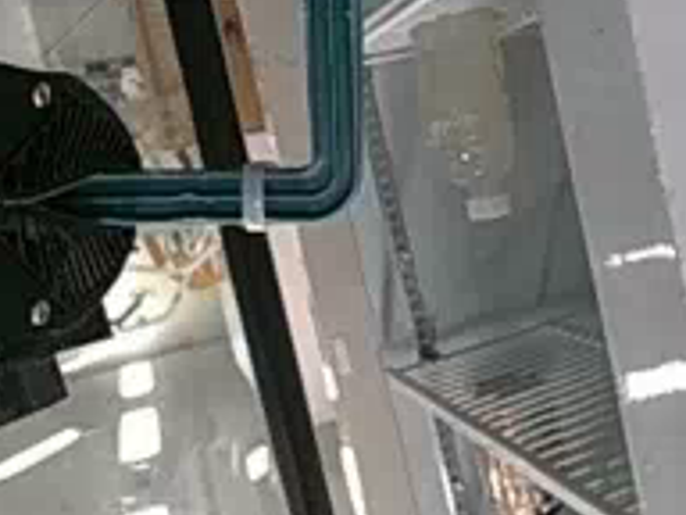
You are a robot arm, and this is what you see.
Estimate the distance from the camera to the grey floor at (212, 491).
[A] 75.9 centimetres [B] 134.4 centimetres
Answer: A
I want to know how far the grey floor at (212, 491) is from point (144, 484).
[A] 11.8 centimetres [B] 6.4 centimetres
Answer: B
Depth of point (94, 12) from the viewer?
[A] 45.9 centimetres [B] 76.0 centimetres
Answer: B
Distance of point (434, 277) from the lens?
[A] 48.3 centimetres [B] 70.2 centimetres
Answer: B
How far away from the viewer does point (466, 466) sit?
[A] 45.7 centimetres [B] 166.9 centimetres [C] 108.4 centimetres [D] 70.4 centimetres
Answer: D
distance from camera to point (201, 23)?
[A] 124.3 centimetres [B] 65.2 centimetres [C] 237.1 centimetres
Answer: B
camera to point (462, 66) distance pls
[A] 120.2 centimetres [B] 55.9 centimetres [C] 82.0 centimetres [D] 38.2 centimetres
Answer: B
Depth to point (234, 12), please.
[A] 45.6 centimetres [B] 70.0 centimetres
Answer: B
